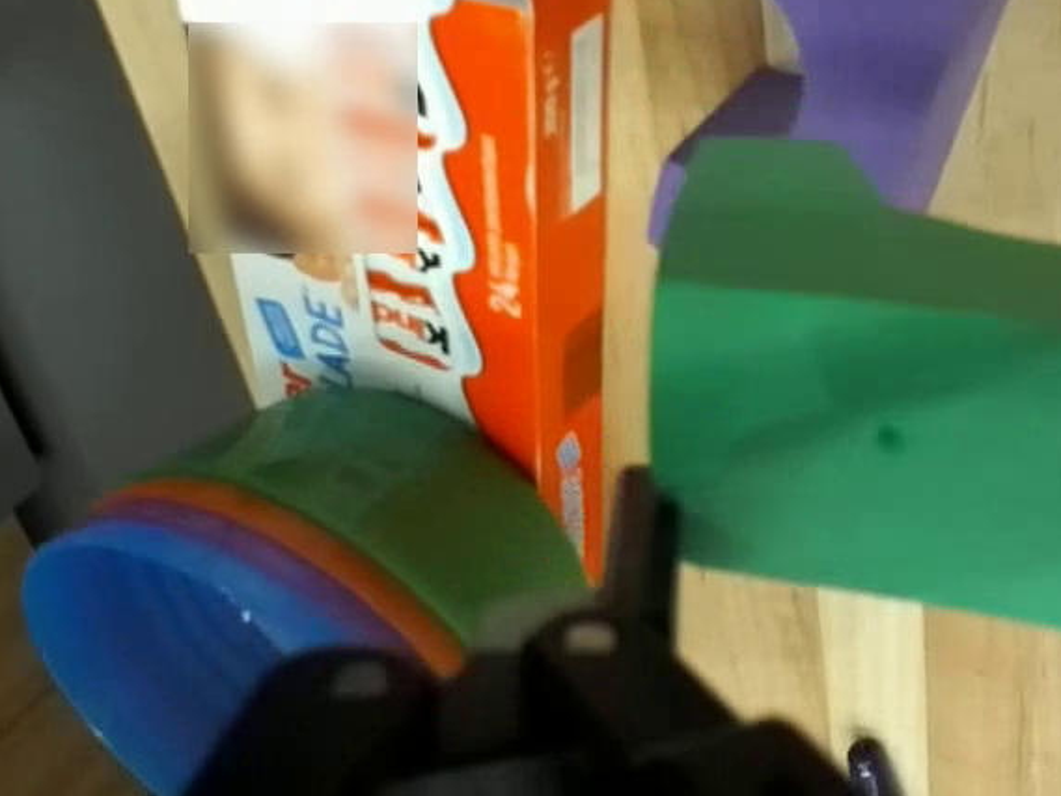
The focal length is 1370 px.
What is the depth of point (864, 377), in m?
0.135
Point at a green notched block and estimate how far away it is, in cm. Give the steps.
Position in the image: (1015, 427)
Edge pixels: (1001, 615), (1060, 246)
Size in pixels = sqrt((1060 - 1001)**2 + (615 - 246)**2) = 374 px
Actual size ~ 4.0 cm
Depth = focal length * actual size / size in pixels = 1370 * 4.0 / 374 = 14.7 cm
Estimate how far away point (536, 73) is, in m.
0.238
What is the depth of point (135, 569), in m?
0.307
